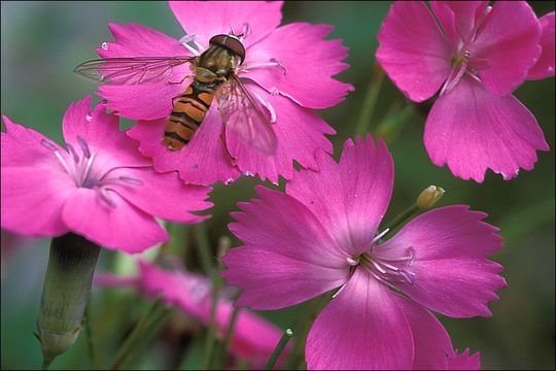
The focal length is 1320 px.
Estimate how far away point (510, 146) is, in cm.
12.1
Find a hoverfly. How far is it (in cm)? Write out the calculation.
Position in the image: (198, 93)
Opposite edges: (84, 62), (274, 117)
Apparent size = √((274 - 84)² + (117 - 62)²) = 198 px
Real size ≈ 1.8 cm
Distance = focal length · real size / apparent size = 1320 · 1.8 / 198 = 12.0 cm
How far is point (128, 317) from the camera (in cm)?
16.3
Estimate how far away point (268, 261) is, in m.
0.11
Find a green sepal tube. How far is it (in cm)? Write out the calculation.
Position in the image: (65, 294)
Opposite edges: (46, 367), (78, 235)
Apparent size = √((78 - 46)² + (367 - 235)²) = 136 px
Real size ≈ 1.2 cm
Distance = focal length · real size / apparent size = 1320 · 1.2 / 136 = 11.6 cm
